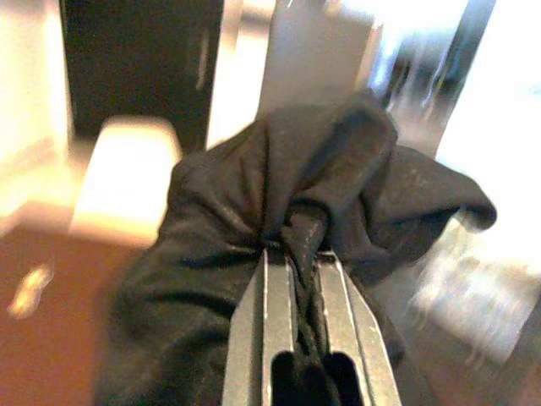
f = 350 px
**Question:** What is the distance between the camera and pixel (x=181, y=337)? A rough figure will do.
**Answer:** 10 cm

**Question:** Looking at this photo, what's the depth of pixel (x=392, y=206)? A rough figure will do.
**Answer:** 12 cm

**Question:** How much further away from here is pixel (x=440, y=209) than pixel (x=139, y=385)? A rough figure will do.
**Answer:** 3 cm

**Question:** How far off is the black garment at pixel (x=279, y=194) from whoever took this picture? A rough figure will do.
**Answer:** 10 cm

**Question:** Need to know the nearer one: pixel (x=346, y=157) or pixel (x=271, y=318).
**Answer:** Pixel (x=271, y=318)

